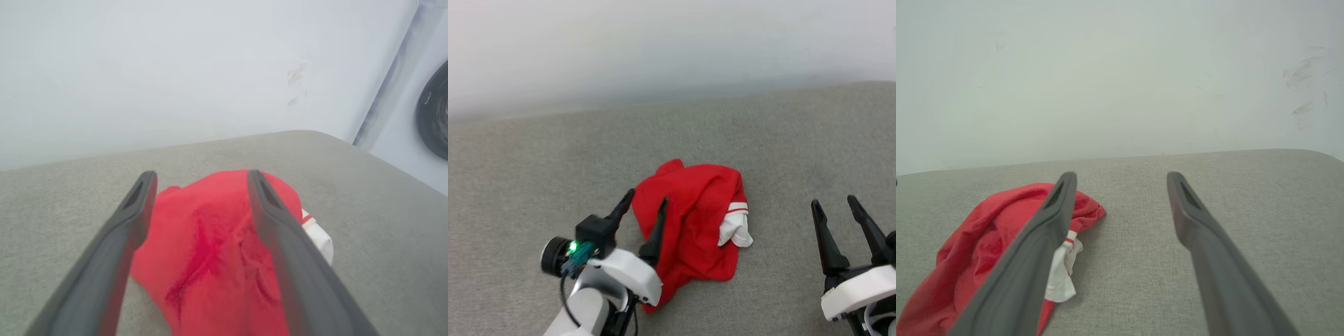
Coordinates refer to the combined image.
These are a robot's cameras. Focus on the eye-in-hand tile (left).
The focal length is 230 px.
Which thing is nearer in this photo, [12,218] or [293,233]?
[293,233]

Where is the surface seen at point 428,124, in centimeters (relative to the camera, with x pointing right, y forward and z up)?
(94.4, 106.7, 20.2)

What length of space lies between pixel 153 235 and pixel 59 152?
45.0 cm

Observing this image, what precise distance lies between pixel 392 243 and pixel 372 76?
896 millimetres

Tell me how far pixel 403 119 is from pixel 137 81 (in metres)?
1.175

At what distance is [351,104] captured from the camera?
983 millimetres

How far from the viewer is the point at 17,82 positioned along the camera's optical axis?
1.291ft

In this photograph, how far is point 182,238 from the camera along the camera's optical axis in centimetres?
17.9

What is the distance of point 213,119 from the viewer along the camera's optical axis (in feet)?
2.186

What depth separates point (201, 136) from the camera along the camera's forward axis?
2.218 ft

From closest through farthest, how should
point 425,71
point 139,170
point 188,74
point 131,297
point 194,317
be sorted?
point 194,317 → point 131,297 → point 139,170 → point 188,74 → point 425,71

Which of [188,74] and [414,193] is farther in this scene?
[188,74]

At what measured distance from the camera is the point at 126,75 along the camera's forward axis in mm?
487

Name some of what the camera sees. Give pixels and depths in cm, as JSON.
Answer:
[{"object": "garment", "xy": [203, 252], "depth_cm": 17.3}]

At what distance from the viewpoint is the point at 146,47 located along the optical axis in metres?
0.478

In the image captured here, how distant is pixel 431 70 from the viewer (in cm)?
97.0

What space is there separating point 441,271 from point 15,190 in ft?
1.810

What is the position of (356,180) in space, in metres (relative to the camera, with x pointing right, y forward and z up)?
(0.242, 0.432, -0.023)
